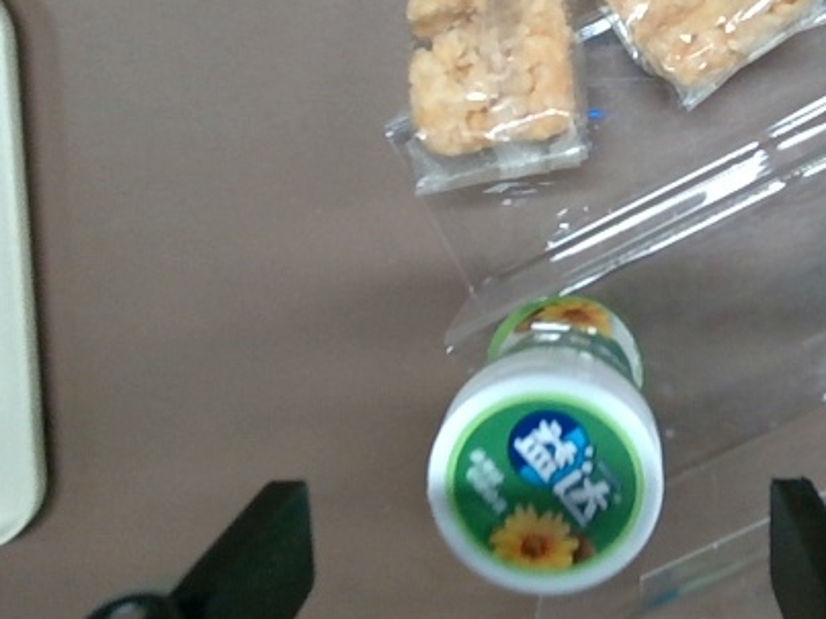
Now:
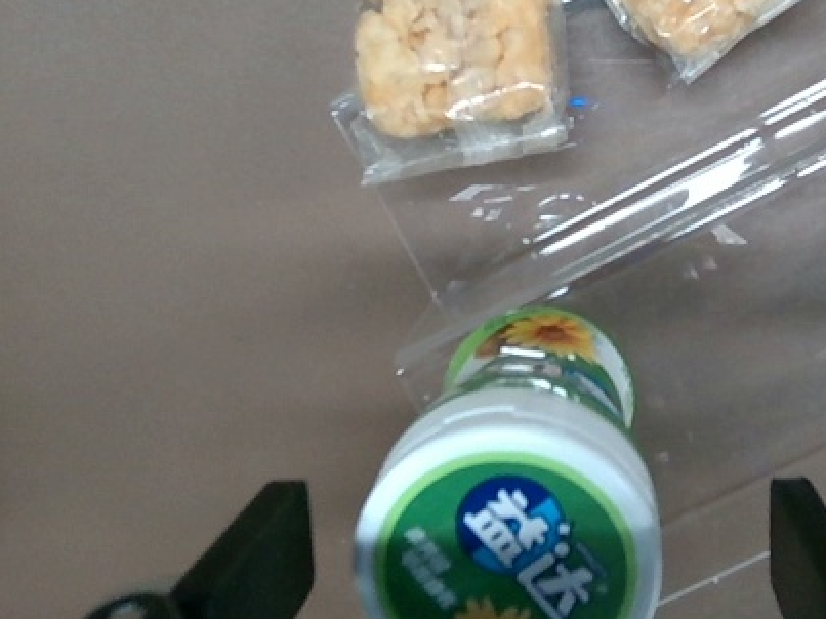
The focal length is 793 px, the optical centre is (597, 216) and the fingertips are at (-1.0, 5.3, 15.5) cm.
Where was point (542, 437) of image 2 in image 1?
[572, 383]
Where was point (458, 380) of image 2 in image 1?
[501, 349]
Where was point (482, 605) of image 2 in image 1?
[527, 510]
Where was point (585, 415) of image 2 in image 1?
[605, 369]
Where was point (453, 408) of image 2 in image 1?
[501, 365]
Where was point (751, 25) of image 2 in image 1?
[742, 61]
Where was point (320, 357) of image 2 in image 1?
[371, 346]
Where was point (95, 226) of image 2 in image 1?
[176, 230]
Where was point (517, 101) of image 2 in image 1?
[546, 125]
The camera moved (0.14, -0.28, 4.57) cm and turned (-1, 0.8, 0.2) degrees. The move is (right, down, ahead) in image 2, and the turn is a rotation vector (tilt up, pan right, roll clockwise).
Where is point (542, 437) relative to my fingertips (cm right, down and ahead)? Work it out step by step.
Same point in image 1: (572, 383)
Lens distortion: small
Without the rotation = (572, 383) rotated by (1, -0.8, -0.2) degrees = (562, 369)
Parallax in y = 369 - 437 = -68 px
Pixels from centre = 369 - 216 = 153 px
Depth = (focal length * move down - pixels from centre * move ahead) / parallax = (793 * (-0.28) - 153 * 4.57) / (-68) = (-222.04 - 699.21) / (-68) = -921.25 / (-68) = 13.5 cm
Right of the camera = (x - centre x) * depth / focal length = (542 - 597) * 13.5 / 793 = -0.9 cm
Down from the camera = (y - centre y) * depth / focal length = (437 - 216) * 13.5 / 793 = 3.8 cm
Offset = (right, down, depth) - fingertips = (-0.9, 3.8, 13.5) - (-1.0, 5.3, 15.5) = (0.1, -1.5, -2.0) cm
Between the fingers? maybe
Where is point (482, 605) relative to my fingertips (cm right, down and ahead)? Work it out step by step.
Same point in image 1: (527, 510)
Lens distortion: small
Without the rotation = (527, 510) rotated by (1, -0.8, -0.2) degrees = (517, 495)
Parallax in y = 495 - 605 = -110 px
Pixels from centre = 495 - 216 = 279 px
Depth = (focal length * move down - pixels from centre * move ahead) / parallax = (793 * (-0.28) - 279 * 4.57) / (-110) = (-222.04 - 1275.03) / (-110) = -1497.07 / (-110) = 13.6 cm
Right of the camera = (x - centre x) * depth / focal length = (482 - 597) * 13.6 / 793 = -2.0 cm
Down from the camera = (y - centre y) * depth / focal length = (605 - 216) * 13.6 / 793 = 6.7 cm
Offset = (right, down, depth) - fingertips = (-2.0, 6.7, 13.6) - (-1.0, 5.3, 15.5) = (-1.0, 1.4, -1.9) cm
Between the fingers? maybe
